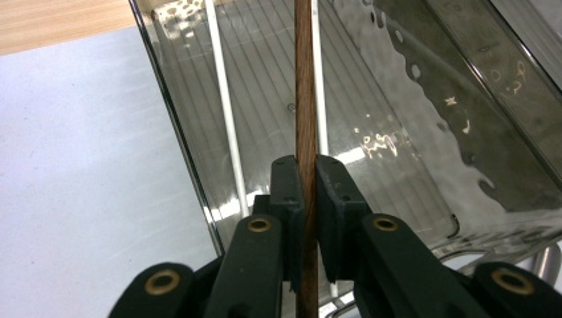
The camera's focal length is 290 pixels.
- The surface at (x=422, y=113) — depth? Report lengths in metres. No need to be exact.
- About 0.19 meters
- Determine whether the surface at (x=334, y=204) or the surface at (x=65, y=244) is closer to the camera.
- The surface at (x=334, y=204)
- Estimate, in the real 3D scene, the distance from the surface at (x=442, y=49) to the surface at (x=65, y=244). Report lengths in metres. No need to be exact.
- About 0.25 meters
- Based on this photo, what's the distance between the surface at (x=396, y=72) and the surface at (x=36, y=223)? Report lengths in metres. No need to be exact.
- About 0.26 meters
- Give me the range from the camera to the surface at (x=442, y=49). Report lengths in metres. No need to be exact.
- About 0.16 meters
